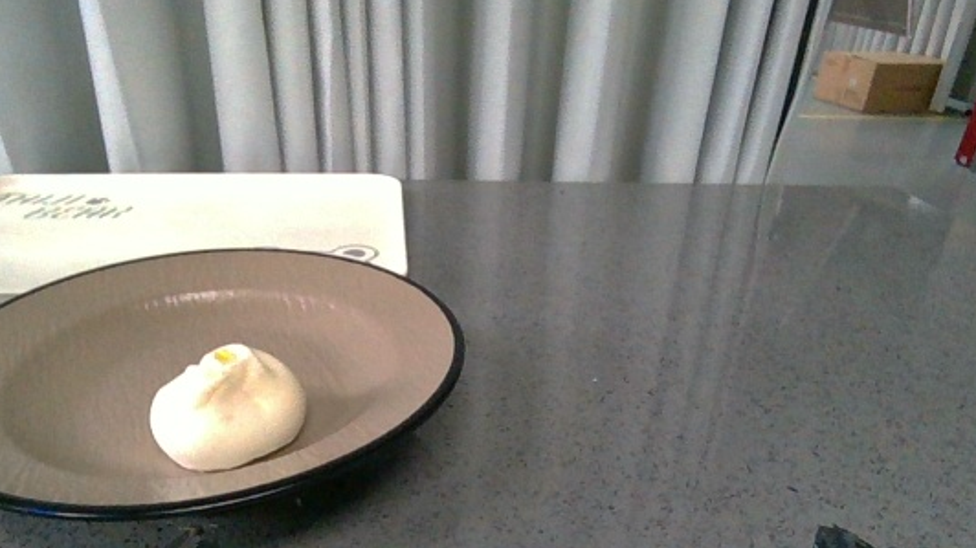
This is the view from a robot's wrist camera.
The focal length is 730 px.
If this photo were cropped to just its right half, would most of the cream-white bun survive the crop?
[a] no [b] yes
a
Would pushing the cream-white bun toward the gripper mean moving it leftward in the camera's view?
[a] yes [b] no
b
